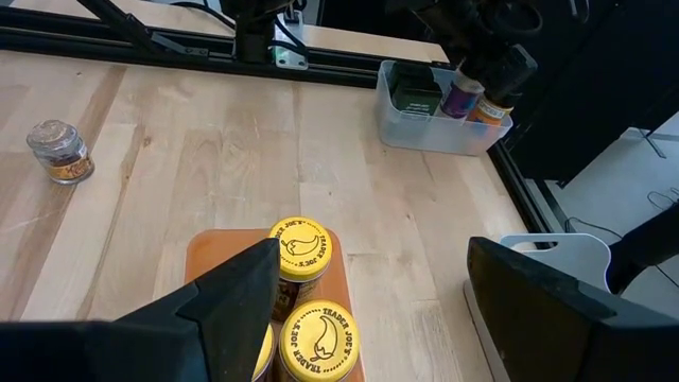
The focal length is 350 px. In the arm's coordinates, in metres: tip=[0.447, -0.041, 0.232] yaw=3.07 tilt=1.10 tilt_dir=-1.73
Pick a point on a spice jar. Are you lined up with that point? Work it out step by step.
Spice jar: pixel (55, 142)
Going straight down, the gripper lands at: (324, 364)
Gap right in the picture ≈ -0.259 m
Gap up in the picture ≈ 0.189 m
Picture right, in the arm's axes = (cos(yaw), sin(yaw)) = (cos(3.07), sin(3.07)) = (-0.997, 0.072)
Picture up, in the arm's axes = (-sin(yaw), cos(yaw)) = (-0.072, -0.997)
Move = gap right × picture right + gap up × picture up = -0.259 × (-0.997, 0.072) + 0.189 × (-0.072, -0.997) = (0.245, -0.207) m
Goal = tip + move = (0.447, -0.041) + (0.245, -0.207) = (0.692, -0.248) m
Length of the move = √(0.245² + (-0.207)²) = 0.321 m
Lined up (within 0.02 m)? 0.321 ≥ 0.02, so no
